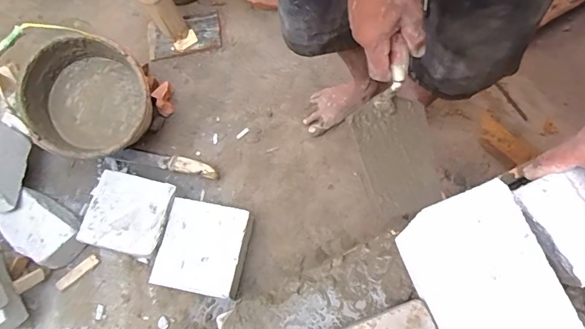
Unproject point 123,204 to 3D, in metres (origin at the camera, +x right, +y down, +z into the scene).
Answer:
(-0.402, 0.096, 1.089)

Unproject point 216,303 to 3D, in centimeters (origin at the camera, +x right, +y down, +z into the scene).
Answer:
(-17.8, 33.1, 107.2)

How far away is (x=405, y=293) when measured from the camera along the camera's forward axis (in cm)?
55.0

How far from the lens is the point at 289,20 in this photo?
74.6 centimetres

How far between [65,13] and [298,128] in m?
0.86

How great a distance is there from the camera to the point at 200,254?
1045 millimetres

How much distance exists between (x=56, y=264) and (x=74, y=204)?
16.8 centimetres

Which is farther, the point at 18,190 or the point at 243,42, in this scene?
the point at 243,42

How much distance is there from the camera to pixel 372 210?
1.07m

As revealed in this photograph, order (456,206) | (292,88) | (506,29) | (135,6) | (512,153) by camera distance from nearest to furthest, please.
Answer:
(456,206) → (506,29) → (512,153) → (292,88) → (135,6)

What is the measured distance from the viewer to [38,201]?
44.33 inches

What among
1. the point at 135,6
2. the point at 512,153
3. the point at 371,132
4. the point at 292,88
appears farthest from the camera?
the point at 135,6

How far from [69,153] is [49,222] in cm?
19.7

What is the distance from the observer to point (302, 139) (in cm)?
117.2

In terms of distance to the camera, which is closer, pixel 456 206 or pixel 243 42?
pixel 456 206

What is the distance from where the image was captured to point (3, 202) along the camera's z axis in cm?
107.1

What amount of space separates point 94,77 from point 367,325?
93.8cm

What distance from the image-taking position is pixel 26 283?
109.9 centimetres

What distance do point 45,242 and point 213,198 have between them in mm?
398

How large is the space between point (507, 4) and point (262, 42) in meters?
0.80

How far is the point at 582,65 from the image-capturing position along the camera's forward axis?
46.03 inches

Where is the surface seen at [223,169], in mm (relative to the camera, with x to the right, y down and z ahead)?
(-179, 14, 1179)

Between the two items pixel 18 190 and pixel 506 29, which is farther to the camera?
pixel 18 190
